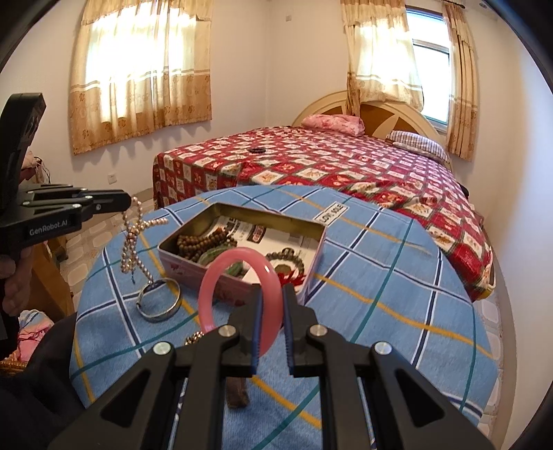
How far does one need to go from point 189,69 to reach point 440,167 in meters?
2.44

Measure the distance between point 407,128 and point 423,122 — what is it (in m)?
0.21

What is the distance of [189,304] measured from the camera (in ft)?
0.78

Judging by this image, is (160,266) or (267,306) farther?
(160,266)

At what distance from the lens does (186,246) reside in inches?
11.37

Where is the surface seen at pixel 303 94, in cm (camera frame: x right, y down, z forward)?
(42.2, -175.7, 218.3)

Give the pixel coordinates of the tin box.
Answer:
(242, 242)

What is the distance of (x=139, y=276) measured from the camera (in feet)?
0.85

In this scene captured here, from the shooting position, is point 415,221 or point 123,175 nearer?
point 415,221

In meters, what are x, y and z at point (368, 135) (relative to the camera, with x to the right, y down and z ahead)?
(1.085, -1.108, 1.951)

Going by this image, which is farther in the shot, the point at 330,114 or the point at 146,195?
the point at 330,114

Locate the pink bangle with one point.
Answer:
[238, 298]

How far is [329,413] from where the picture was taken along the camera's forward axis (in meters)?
0.04

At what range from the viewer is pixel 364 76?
1612mm

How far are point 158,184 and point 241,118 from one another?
1.71 m

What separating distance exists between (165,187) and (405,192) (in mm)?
1217

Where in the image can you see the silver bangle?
(159, 300)

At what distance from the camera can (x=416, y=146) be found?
56.04 inches

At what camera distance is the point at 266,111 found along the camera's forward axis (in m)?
2.63

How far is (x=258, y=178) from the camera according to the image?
64.2 centimetres
